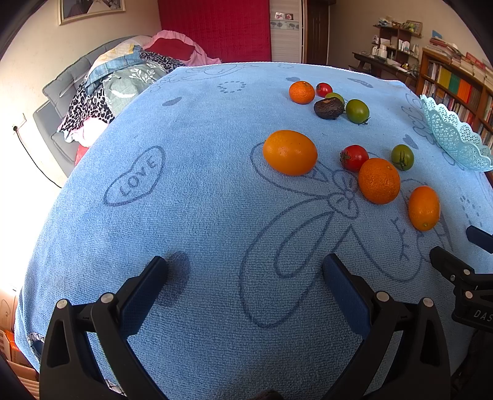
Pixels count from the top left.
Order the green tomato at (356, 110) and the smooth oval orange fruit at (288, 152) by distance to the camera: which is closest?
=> It's the smooth oval orange fruit.
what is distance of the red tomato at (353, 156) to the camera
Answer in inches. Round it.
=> I'd estimate 6 in.
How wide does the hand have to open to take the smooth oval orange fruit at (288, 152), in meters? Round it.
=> It's about 0.04 m across.
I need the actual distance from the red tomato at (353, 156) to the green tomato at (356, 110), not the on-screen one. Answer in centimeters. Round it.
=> Around 11 cm.
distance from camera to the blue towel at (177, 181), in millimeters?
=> It's 153 mm away.
